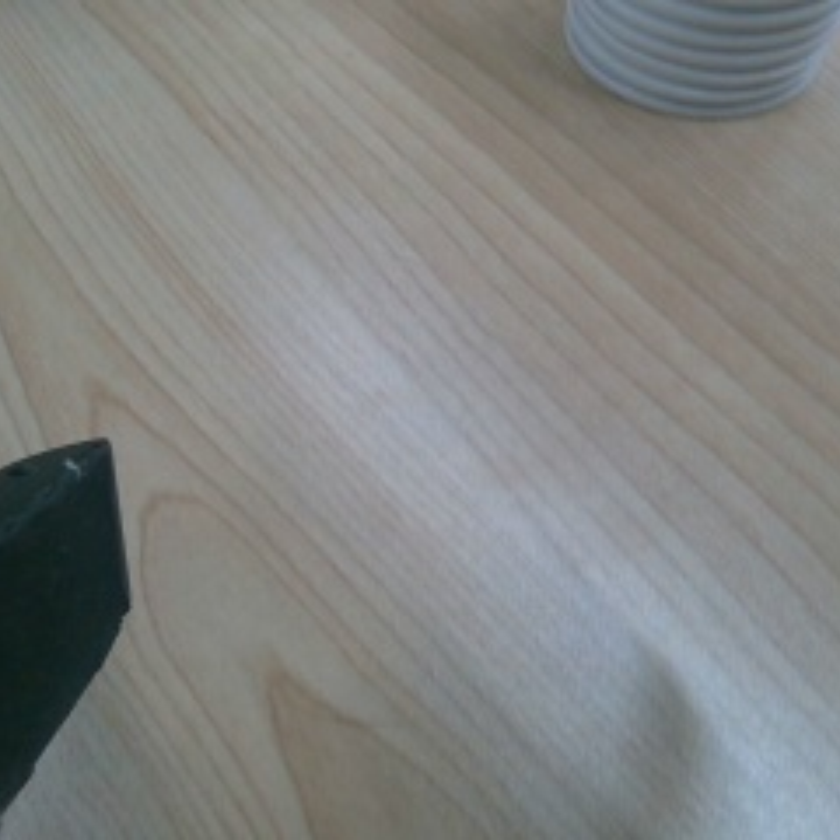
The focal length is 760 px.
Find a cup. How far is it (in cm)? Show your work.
Location: (712, 61)
Edge pixels: (575, 59), (820, 59)
Size in the image = 820 - 575 = 245 px
Real size ≈ 6.2 cm
Depth = focal length * real size / size in the image = 760 * 6.2 / 245 = 19.2 cm
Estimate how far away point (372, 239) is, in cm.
18.0
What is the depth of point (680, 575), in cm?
13.9
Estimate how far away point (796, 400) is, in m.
0.158
